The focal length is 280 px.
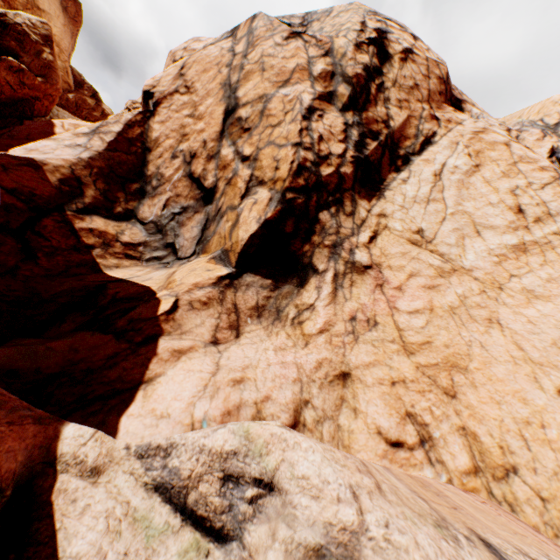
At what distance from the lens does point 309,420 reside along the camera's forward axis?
7.64m

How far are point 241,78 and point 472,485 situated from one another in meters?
18.3

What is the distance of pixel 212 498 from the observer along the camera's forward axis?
179 inches

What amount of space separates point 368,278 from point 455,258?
4096 mm

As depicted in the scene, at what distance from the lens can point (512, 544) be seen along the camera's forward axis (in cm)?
430

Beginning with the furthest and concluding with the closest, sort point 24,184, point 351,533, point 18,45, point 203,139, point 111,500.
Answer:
point 18,45 → point 203,139 → point 24,184 → point 111,500 → point 351,533

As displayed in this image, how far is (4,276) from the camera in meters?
9.41

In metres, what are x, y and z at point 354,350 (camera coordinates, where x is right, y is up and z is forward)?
(2.44, -2.29, 9.12)

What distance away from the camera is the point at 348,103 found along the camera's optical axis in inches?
519

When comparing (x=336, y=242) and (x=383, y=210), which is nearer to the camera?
(x=336, y=242)

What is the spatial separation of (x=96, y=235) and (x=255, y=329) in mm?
8665

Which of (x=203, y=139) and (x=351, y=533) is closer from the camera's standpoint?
(x=351, y=533)

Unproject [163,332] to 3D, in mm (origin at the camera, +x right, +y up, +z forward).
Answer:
(-3399, -1541, 8148)

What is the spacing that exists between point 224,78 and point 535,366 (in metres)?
18.2

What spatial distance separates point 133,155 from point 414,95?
15.2 m

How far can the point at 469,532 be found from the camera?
13.7 ft

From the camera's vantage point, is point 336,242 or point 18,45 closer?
point 336,242

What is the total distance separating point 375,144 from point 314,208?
4.62m

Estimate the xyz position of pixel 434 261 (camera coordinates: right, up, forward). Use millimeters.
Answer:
(6270, 764, 11367)

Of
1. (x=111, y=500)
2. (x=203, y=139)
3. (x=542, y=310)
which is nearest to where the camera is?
(x=111, y=500)

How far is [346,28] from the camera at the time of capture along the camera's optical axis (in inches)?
561

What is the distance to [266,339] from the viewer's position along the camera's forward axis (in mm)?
9859

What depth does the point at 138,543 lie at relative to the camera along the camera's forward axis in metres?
4.18
